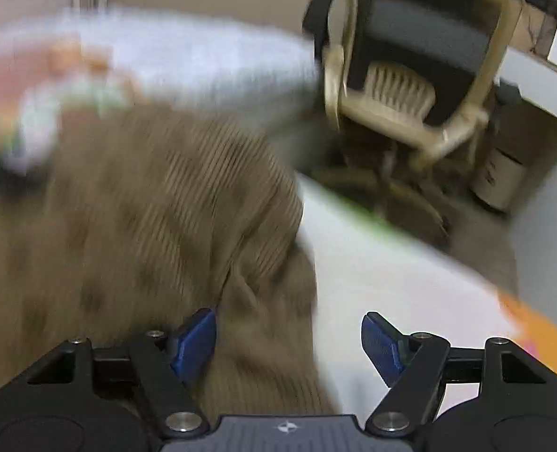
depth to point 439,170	85.5 centimeters
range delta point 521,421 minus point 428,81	-76.0 centimeters
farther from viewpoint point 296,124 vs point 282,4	Point 282,4
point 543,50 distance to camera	97.9 centimeters
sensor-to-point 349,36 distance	88.1 centimeters
